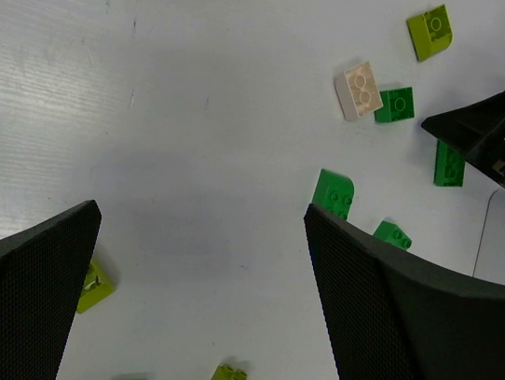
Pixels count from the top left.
| true width of the green lego @ (430, 29) (centimetres) | 3.9 |
